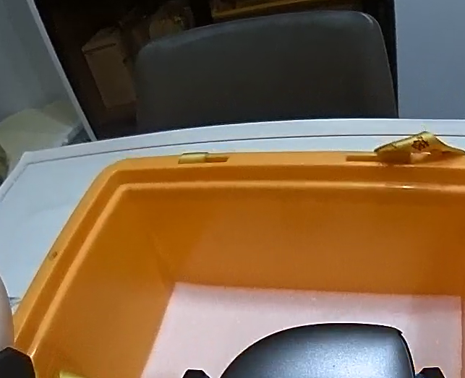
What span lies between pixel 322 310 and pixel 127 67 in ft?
3.42

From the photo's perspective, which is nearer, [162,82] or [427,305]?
[427,305]

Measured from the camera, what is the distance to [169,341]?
0.37 meters

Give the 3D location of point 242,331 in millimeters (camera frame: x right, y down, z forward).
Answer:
(7, 116, 353)

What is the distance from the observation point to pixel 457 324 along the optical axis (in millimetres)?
296

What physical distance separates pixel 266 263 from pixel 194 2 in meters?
0.82

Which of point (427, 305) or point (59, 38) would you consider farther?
point (59, 38)

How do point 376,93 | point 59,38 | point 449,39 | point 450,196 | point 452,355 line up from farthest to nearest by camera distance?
point 59,38, point 449,39, point 376,93, point 452,355, point 450,196

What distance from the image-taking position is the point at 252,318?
36.0 centimetres

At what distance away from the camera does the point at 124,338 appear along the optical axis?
1.092 feet

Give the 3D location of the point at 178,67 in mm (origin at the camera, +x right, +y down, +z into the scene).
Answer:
(-83, -182, 646)

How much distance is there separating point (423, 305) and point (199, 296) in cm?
19.5

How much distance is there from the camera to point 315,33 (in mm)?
578

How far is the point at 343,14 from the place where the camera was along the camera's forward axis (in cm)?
56.5

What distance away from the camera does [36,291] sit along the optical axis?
0.26 meters

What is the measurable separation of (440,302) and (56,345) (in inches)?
11.20

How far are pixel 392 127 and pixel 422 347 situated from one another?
0.31 meters

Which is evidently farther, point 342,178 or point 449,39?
point 449,39

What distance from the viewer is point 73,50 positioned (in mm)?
1163

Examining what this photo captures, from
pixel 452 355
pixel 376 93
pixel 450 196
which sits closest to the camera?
pixel 450 196

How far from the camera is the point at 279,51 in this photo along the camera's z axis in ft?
1.97

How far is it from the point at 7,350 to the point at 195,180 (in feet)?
0.68

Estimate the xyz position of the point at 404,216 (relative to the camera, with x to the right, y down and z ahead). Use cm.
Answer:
(11.1, 1.6, 27.5)
